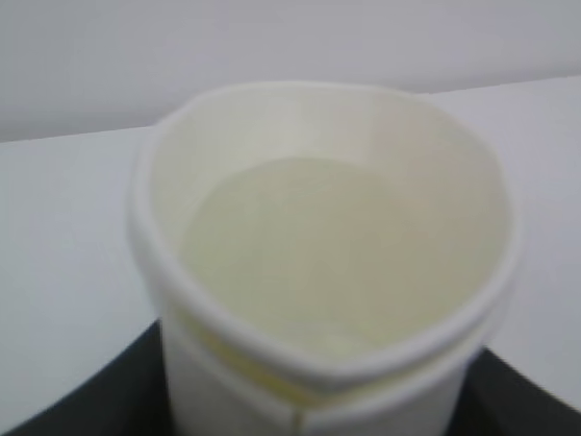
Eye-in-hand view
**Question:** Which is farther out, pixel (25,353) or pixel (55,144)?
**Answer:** Pixel (55,144) sits farther back.

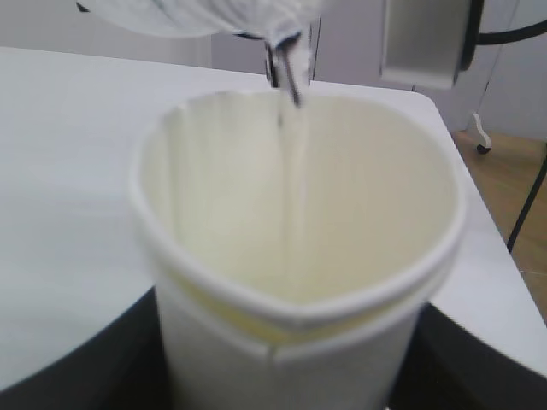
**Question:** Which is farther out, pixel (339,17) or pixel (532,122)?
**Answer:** Pixel (532,122) sits farther back.

